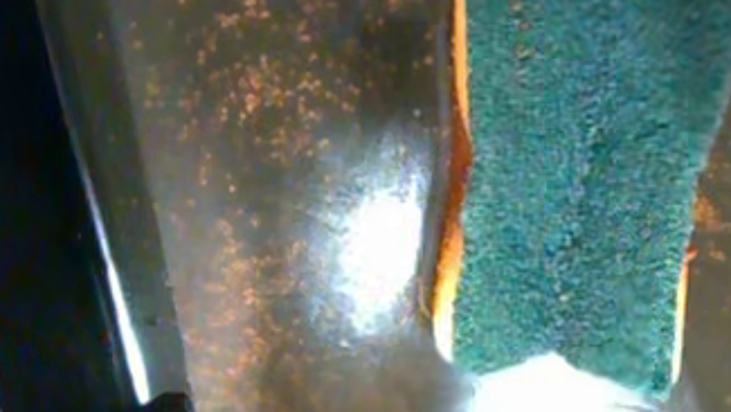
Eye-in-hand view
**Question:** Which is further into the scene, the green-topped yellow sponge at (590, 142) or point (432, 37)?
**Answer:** Point (432, 37).

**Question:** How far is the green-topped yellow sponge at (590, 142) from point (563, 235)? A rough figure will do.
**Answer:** Approximately 2 cm.

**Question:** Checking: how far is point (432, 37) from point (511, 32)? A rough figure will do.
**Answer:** Approximately 3 cm.

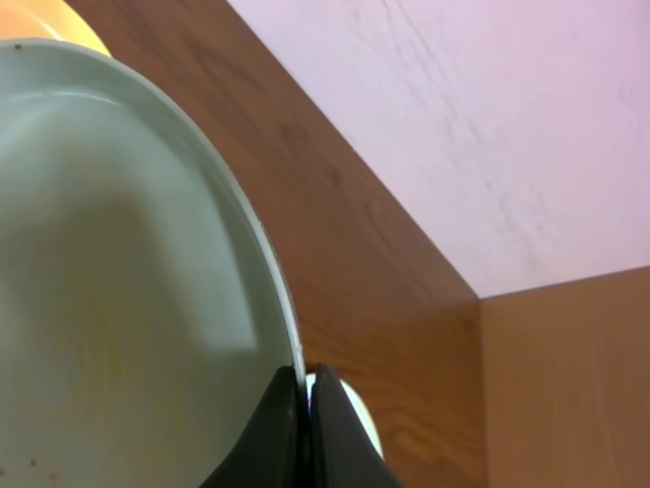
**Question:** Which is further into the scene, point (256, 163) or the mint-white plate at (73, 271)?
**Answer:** Point (256, 163).

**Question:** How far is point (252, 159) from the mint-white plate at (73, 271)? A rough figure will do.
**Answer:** Approximately 34 cm.

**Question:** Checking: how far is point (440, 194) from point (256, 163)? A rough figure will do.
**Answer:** Approximately 34 cm.

